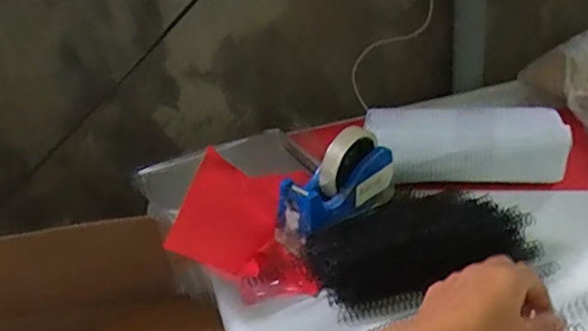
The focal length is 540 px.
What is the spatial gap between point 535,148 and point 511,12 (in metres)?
0.51

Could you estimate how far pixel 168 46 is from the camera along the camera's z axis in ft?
2.59

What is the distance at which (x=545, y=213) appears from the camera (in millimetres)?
642

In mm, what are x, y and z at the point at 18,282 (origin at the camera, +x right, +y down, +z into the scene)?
(-343, 146, 676)

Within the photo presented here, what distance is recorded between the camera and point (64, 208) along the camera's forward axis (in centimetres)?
103.3

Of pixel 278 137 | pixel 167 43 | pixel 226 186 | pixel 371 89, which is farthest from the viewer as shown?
pixel 371 89

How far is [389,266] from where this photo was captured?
0.53 m

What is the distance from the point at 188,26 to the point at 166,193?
0.829ft

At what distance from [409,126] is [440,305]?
0.36 metres

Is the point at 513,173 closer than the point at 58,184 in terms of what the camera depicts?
Yes

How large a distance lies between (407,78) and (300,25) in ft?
0.85

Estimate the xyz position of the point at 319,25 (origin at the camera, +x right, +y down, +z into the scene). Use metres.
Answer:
(0.047, -0.254, 0.980)

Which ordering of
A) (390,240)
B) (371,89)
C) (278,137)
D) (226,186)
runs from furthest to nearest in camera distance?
(371,89), (278,137), (226,186), (390,240)

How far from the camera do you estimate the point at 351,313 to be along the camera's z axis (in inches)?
20.85

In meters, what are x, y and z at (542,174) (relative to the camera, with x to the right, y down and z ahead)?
(0.312, 0.012, 0.682)

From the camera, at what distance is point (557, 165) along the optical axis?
0.68 meters

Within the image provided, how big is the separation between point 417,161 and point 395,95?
0.44 m

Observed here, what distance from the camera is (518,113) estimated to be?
2.391 feet

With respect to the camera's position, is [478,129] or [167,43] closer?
[478,129]

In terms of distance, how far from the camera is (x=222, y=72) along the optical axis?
951mm

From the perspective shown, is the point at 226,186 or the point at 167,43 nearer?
the point at 226,186

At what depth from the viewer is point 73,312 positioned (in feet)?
2.39

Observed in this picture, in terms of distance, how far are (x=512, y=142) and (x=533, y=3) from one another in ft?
1.83
